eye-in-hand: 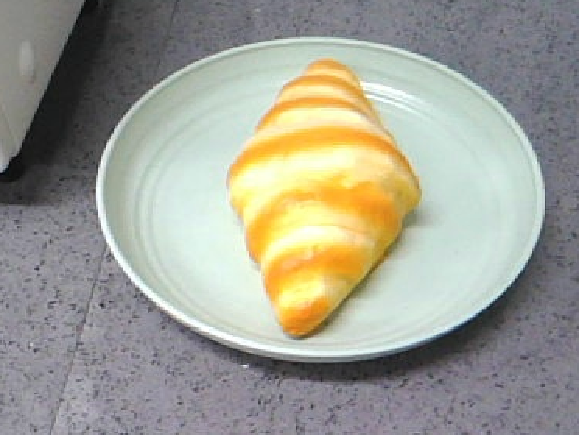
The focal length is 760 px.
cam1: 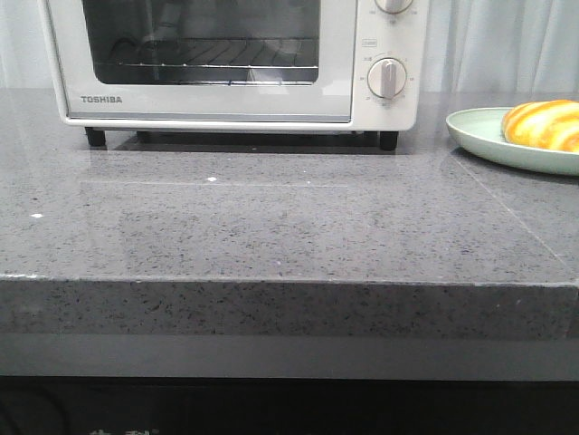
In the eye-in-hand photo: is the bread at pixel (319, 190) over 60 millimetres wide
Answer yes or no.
Yes.

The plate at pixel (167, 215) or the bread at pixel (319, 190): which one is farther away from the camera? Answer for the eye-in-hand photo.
plate

